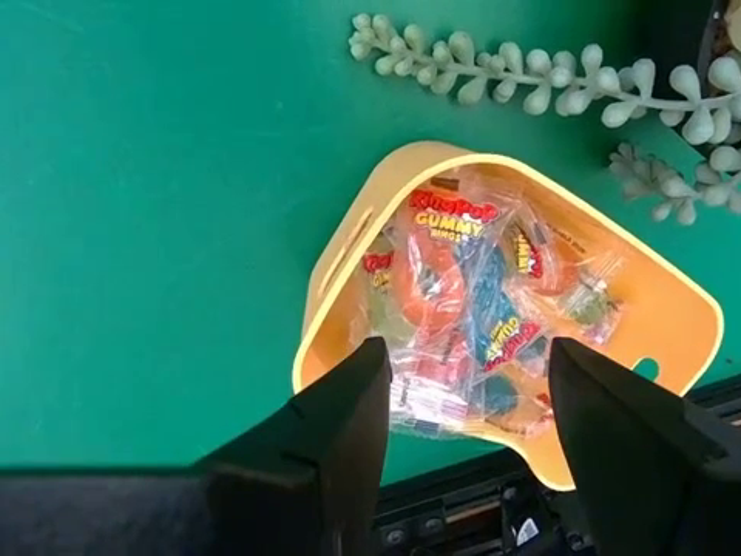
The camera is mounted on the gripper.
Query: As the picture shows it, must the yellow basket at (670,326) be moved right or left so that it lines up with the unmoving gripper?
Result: Left.
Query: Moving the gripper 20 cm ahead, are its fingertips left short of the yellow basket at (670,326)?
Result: Nope.
